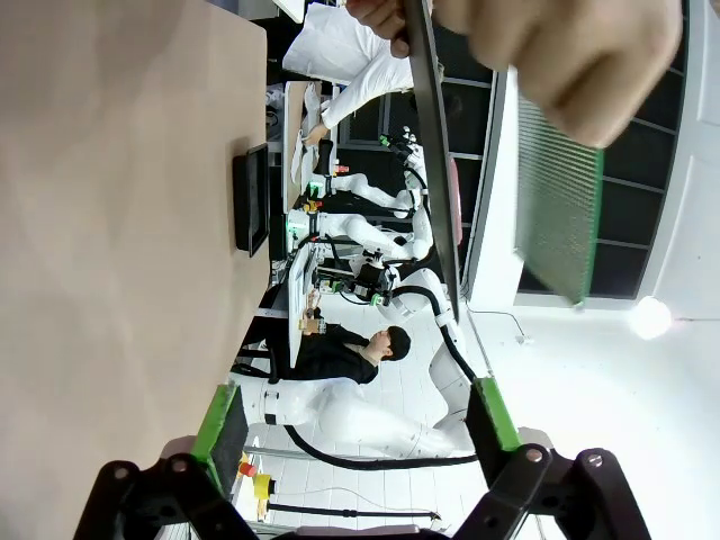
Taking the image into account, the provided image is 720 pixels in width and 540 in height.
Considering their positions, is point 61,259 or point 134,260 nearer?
point 61,259

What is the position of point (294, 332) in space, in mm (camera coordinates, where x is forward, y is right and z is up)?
(2145, -348, -301)

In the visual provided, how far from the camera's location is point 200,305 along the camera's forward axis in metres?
0.536

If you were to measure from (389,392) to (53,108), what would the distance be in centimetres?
403.2

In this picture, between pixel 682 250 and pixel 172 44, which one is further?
pixel 682 250

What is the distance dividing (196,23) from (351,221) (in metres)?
1.544

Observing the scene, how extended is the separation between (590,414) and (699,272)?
100.14 inches

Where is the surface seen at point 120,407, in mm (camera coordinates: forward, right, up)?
(322, -222, -123)

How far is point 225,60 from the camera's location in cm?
52.4

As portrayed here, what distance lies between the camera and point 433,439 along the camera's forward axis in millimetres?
906

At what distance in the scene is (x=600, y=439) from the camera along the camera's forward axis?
326.7 centimetres

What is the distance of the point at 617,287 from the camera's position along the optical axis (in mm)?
5391

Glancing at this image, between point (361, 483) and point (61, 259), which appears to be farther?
point (361, 483)

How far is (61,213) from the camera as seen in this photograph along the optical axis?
0.233 metres

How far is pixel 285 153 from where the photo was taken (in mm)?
1623

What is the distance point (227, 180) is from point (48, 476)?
1.644 feet

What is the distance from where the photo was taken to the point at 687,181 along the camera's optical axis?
4106 millimetres
